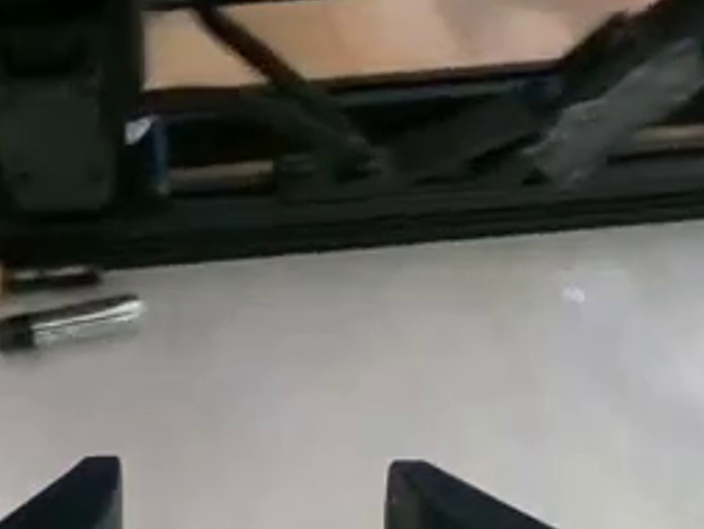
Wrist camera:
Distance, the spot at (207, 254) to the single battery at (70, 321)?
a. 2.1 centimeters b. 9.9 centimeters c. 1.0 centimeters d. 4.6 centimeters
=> d. 4.6 centimeters
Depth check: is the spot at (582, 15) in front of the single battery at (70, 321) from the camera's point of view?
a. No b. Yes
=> a. No
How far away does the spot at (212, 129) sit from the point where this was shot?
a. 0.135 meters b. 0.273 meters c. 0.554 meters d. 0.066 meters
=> b. 0.273 meters
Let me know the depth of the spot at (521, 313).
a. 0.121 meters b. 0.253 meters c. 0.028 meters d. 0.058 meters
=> b. 0.253 meters
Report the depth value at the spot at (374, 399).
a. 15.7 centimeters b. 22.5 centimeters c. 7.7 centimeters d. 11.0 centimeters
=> b. 22.5 centimeters
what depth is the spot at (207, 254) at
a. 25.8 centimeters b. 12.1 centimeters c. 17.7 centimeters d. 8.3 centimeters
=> a. 25.8 centimeters
